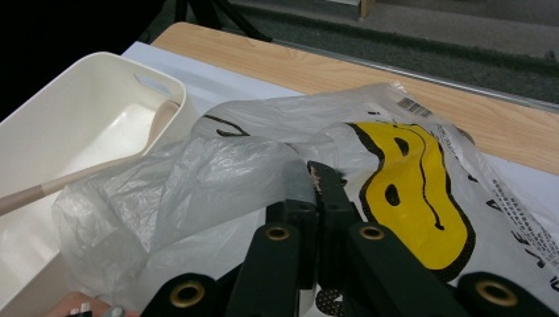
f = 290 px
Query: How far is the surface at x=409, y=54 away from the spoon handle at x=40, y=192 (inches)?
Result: Around 51 inches.
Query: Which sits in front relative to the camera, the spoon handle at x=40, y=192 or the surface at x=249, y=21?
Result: The spoon handle at x=40, y=192.
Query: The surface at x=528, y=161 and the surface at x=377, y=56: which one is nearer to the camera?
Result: The surface at x=528, y=161.
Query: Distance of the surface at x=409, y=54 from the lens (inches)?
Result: Around 47 inches.
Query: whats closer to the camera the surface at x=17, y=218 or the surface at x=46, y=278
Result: The surface at x=46, y=278.
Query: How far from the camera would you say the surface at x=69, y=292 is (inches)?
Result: Around 10 inches.
